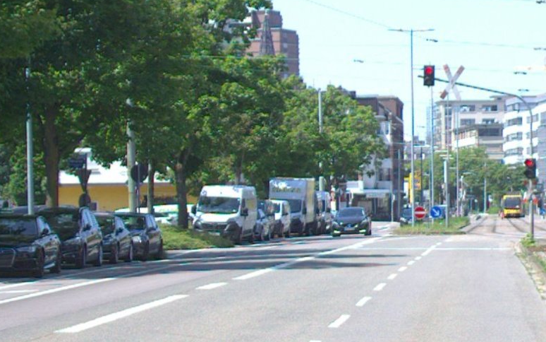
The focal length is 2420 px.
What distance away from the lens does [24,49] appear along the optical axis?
58778mm

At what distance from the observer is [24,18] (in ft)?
182

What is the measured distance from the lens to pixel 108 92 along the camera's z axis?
7523cm

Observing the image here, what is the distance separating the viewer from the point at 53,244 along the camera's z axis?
185 ft

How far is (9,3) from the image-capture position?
5669 cm

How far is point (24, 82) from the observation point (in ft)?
211

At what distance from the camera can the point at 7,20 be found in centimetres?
5739
